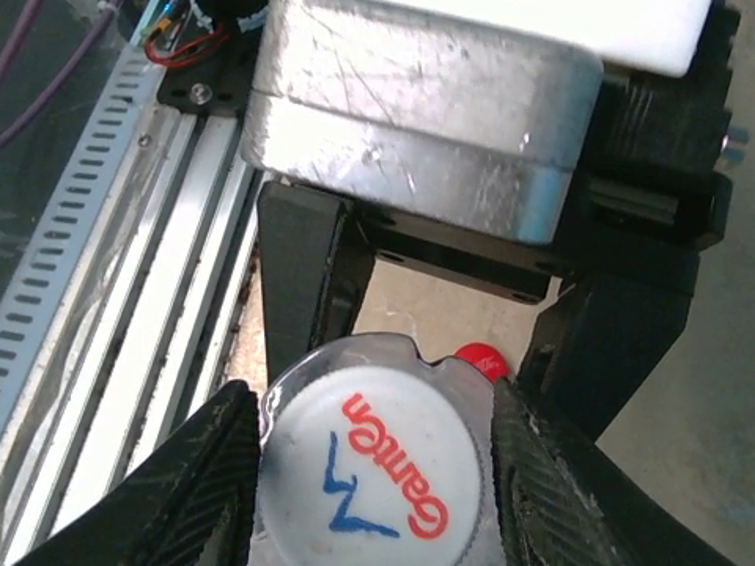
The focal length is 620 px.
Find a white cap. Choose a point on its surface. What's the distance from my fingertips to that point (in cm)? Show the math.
Where the fingertips would meet: at (376, 410), depth ≈ 9.6 cm
White cap: at (371, 480), depth ≈ 8.3 cm
Ahead = object depth − fingertip depth = 8.3 − 9.6 = -1.3 cm
Right of the fingertips ≈ -0.1 cm
Down from the fingertips ≈ 0.5 cm
Straight-line distance = √(ahead² + right² + down²) = √((-1.3)² + (-0.1)² + 0.5²) = 1.4 cm
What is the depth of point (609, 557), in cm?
5.2
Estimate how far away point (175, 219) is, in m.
0.39
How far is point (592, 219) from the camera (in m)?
0.13
